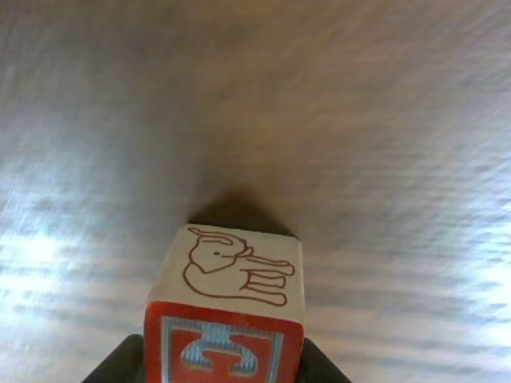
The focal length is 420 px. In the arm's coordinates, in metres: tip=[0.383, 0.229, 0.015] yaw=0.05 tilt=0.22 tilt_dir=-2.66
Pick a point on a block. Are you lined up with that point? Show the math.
Block: at (224, 312)
Spot straight below the gripper: (215, 357)
Offset right in the image ≈ 0.004 m
Offset up in the image ≈ 0.022 m
Image right, in the arm's axes = (cos(yaw), sin(yaw)) = (cos(0.05), sin(0.05)) = (0.999, 0.050)
Image up, in the arm's axes = (-sin(yaw), cos(yaw)) = (-0.050, 0.999)
Move = offset right * image right + offset up * image up = 0.004 * (0.999, 0.050) + 0.022 * (-0.050, 0.999) = (0.003, 0.022) m
New position = tip + move = (0.383, 0.229) + (0.003, 0.022) = (0.386, 0.251) m
Distance to move = sqrt(0.003^2 + 0.022^2) = 0.022 m
Lined up (within 0.02 m)? 0.022 >= 0.02, so no
